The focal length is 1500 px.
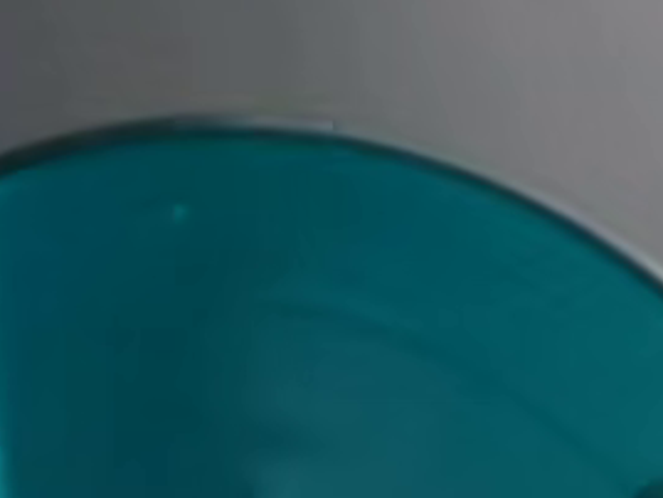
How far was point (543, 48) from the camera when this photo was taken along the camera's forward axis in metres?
0.406

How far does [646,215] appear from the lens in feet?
1.302

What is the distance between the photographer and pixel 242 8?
1.477 ft

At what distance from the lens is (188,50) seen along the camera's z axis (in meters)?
0.461

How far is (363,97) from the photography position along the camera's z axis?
0.433 m

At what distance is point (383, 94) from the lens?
0.430 m

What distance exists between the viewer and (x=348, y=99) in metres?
0.435

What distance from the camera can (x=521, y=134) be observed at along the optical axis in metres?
0.411
